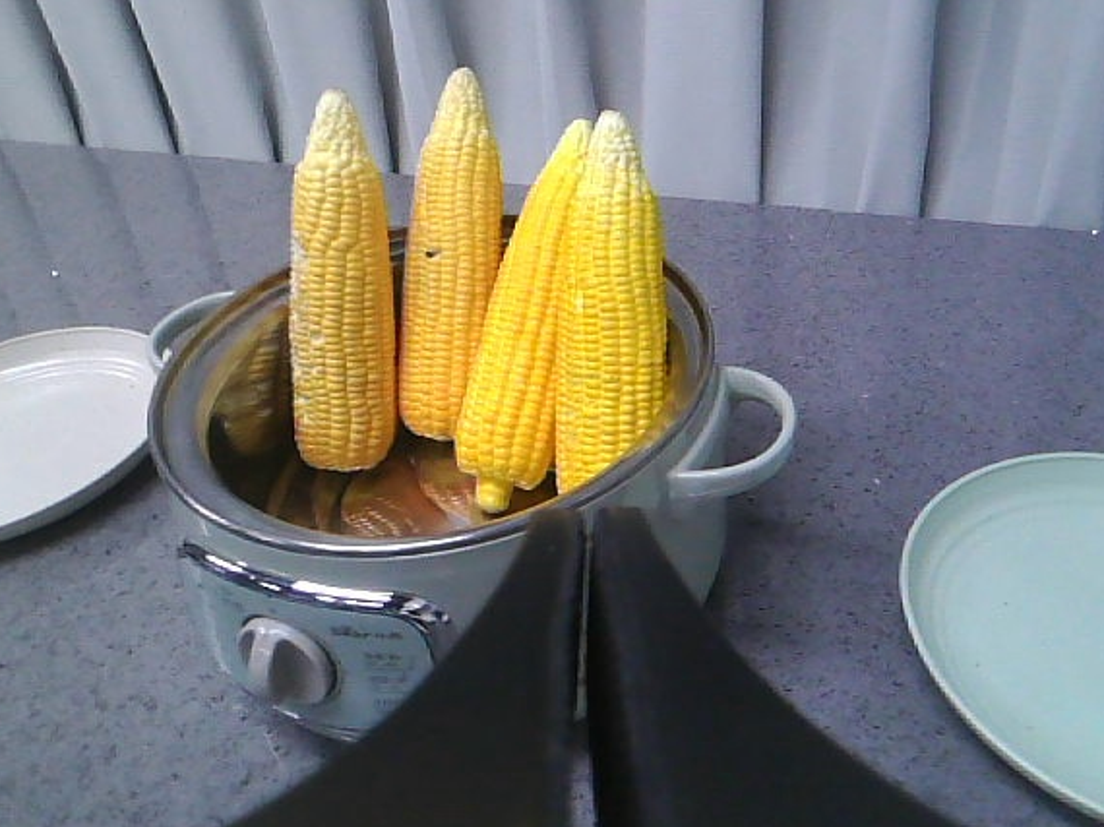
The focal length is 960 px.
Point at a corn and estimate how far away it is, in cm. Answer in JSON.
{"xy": [341, 322], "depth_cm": 43.9}
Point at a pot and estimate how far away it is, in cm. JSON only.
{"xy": [328, 616], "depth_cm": 32.7}
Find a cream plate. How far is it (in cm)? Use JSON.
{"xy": [57, 398], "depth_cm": 62.2}
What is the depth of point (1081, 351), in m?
0.591
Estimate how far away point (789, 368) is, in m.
0.602
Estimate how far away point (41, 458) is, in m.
0.577
